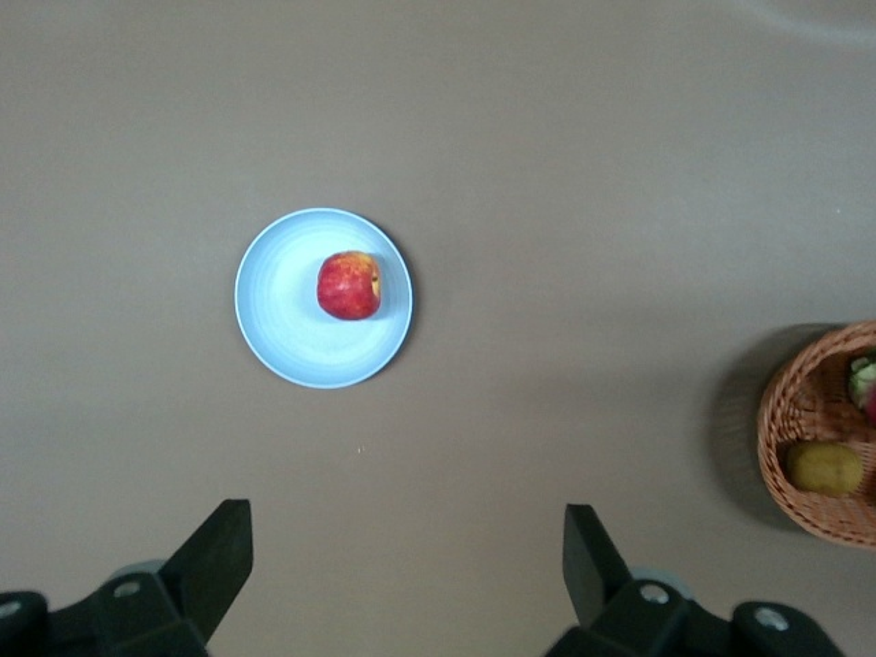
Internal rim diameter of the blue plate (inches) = 7
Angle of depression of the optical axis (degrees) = 84
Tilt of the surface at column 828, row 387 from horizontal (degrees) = 3
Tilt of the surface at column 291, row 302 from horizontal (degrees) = 2
